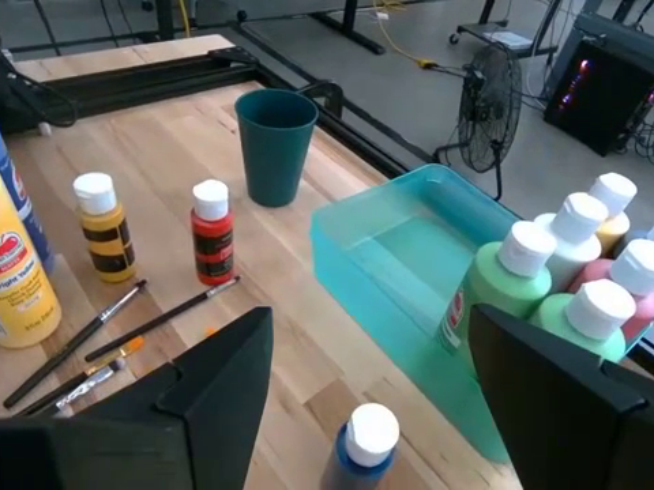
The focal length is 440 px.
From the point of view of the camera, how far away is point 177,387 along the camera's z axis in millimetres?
66

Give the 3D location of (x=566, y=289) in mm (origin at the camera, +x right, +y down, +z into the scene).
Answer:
(170, 31, 308)

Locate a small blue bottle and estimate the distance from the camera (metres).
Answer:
[368,443], 0.224 metres

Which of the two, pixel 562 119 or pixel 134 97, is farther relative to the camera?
pixel 562 119

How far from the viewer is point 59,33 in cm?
267.0

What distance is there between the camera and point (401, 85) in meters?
2.793

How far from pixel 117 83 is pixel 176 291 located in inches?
14.79

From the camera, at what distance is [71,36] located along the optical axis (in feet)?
8.744

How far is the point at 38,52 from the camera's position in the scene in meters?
2.467

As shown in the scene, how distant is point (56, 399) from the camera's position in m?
0.313

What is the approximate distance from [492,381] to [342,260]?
11.05 inches

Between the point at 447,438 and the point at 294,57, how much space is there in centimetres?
289.6

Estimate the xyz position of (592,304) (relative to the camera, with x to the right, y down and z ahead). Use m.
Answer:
(0.140, 0.031, 0.228)

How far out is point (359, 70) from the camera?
2.861 m

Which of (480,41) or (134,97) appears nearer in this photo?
(134,97)

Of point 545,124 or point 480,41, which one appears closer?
point 545,124

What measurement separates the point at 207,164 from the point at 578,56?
269.4 cm

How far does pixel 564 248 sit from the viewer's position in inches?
11.60
